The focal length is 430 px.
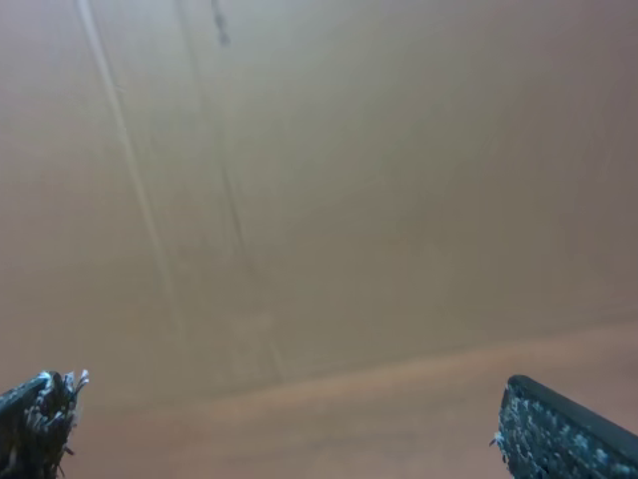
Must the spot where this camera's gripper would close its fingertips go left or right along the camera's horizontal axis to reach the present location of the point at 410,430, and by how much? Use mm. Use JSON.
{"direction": "right", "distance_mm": 109}

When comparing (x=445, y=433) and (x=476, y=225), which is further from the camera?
(x=476, y=225)

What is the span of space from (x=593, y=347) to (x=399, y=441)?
28.6cm

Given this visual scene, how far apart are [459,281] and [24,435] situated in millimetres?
606

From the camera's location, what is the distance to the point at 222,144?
2.038ft

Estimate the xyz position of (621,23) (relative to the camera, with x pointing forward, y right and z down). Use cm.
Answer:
(55.2, 37.4, -26.8)

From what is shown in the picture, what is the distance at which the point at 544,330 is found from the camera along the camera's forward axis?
627 mm

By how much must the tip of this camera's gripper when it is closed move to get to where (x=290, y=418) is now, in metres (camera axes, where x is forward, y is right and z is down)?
(0.484, -0.033, 0.206)

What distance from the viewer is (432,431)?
19.04 inches

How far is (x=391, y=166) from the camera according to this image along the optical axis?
60.7 centimetres

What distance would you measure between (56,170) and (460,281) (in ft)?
2.08

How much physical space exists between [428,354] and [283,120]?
1.313 ft

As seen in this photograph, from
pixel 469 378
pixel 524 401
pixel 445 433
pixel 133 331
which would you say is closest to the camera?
pixel 524 401

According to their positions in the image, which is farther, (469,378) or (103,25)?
(103,25)

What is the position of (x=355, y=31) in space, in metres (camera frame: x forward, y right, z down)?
(0.580, 0.049, -0.280)

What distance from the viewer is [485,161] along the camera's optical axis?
0.60 m

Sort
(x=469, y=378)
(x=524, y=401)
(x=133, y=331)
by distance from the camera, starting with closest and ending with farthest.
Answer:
(x=524, y=401) < (x=469, y=378) < (x=133, y=331)

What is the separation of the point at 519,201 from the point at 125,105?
57.9 cm

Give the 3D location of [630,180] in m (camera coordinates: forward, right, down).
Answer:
(0.585, 0.407, -0.077)

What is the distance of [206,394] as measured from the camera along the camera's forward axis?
69.2 centimetres

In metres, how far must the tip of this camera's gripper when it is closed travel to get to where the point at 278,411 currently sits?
0.55

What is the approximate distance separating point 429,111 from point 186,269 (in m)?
0.42

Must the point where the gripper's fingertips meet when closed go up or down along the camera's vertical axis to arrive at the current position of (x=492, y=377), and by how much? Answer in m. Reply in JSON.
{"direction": "down", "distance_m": 0.139}

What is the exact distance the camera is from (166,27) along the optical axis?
600 millimetres

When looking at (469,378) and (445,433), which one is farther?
(469,378)

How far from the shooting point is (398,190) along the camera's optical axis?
0.61 meters

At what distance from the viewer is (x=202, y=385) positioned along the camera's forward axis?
2.266 feet
